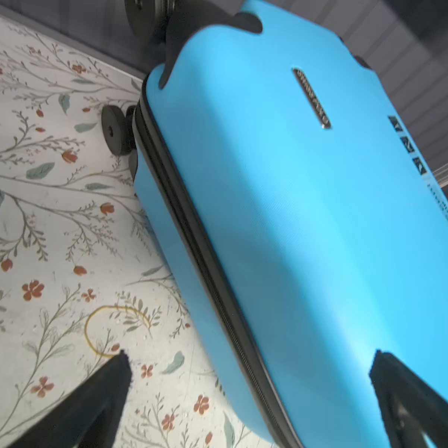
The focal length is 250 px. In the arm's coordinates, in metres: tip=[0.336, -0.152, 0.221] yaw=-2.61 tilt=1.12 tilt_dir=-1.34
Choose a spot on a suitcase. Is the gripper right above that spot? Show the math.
Suitcase: pixel (321, 255)
Where the gripper would land: (136, 386)
Error right in the picture ~ 0.052 m
Error up in the picture ~ 0.057 m
Picture right, in the arm's axes = (cos(yaw), sin(yaw)) = (cos(-2.61), sin(-2.61)) = (-0.862, -0.507)
Picture up, in the arm's axes = (-sin(yaw), cos(yaw)) = (0.507, -0.862)
Move = error right * picture right + error up * picture up = 0.052 * (-0.862, -0.507) + 0.057 * (0.507, -0.862) = (-0.016, -0.075) m
New position = tip + move = (0.336, -0.152) + (-0.016, -0.075) = (0.320, -0.227) m
Length of the move = sqrt((-0.016)**2 + (-0.075)**2) = 0.077 m
Lined up (within 0.02 m)? 0.077 >= 0.02, so no
